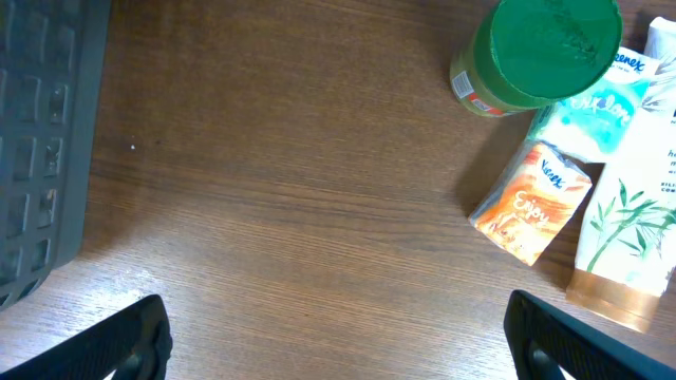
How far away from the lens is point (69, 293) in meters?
0.301

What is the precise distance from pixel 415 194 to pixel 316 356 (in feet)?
0.529

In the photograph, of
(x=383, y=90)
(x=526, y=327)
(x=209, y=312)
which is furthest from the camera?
(x=209, y=312)

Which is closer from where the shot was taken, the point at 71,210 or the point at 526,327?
the point at 526,327

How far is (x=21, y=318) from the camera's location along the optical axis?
0.307 m

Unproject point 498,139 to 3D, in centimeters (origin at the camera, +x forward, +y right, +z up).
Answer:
(26.6, 12.3, 4.0)

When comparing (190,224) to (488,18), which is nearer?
(488,18)

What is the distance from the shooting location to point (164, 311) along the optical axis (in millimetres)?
95

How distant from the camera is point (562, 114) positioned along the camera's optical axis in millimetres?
234

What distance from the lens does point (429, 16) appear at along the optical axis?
10.26 inches

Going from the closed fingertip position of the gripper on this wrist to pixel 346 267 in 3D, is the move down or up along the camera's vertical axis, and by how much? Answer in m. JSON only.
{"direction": "down", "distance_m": 0.029}

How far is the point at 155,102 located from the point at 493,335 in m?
0.338

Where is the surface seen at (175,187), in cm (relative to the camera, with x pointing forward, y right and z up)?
(28.6, -13.7, 0.3)

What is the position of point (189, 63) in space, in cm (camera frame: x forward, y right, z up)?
(27.6, -12.1, 10.3)

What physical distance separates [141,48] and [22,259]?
0.580ft

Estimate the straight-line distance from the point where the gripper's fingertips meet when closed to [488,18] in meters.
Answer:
0.172

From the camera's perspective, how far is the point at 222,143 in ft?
0.919

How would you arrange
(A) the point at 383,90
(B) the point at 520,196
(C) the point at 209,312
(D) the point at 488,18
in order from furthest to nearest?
(C) the point at 209,312
(A) the point at 383,90
(B) the point at 520,196
(D) the point at 488,18

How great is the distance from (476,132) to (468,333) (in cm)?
16.4

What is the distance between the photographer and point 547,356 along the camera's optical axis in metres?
0.077

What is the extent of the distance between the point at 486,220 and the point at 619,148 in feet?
0.358

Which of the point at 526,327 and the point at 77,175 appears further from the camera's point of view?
the point at 77,175

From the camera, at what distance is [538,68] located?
0.178 metres

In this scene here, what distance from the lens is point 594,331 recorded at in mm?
74

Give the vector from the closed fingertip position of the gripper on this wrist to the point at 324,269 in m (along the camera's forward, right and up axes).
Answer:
(0.189, -0.011, -0.031)

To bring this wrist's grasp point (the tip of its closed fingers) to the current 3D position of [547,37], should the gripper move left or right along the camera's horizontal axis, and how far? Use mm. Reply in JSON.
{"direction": "right", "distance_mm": 109}

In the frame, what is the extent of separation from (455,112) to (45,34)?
0.280 metres
